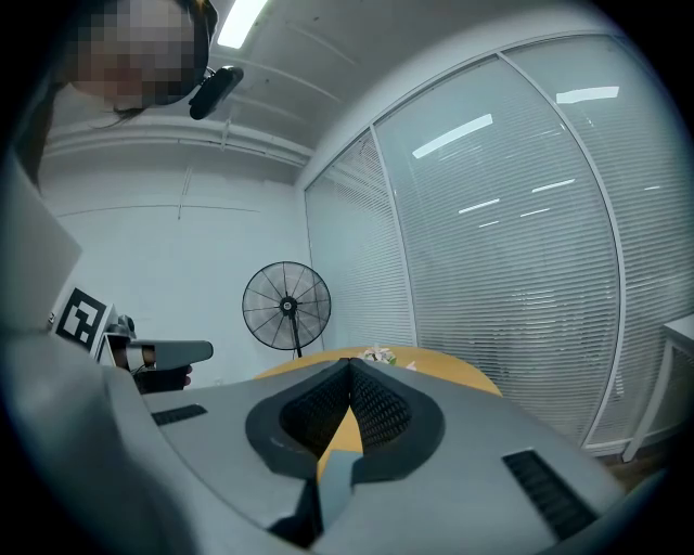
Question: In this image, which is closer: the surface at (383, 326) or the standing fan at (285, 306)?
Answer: The surface at (383, 326)

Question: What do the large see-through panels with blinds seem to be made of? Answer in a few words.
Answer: Clear glass

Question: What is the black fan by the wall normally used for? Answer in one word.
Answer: Cooling

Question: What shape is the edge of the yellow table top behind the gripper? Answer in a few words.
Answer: Curved and rounded

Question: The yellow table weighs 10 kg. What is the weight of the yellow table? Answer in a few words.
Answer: 10 kg

